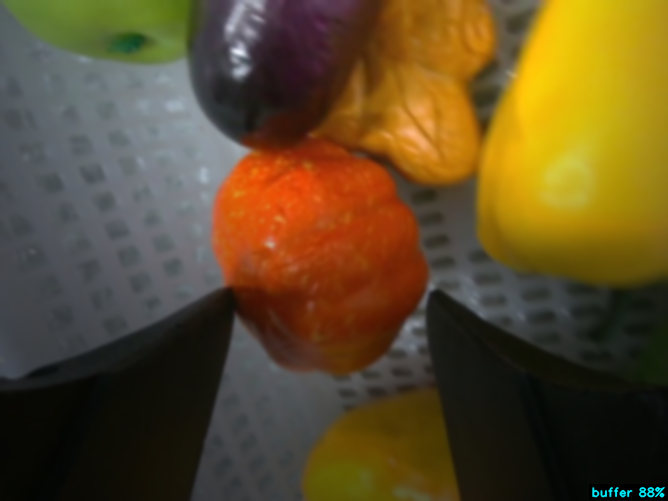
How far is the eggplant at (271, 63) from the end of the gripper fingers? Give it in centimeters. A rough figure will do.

Distance is 8 centimetres.

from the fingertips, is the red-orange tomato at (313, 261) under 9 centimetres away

yes

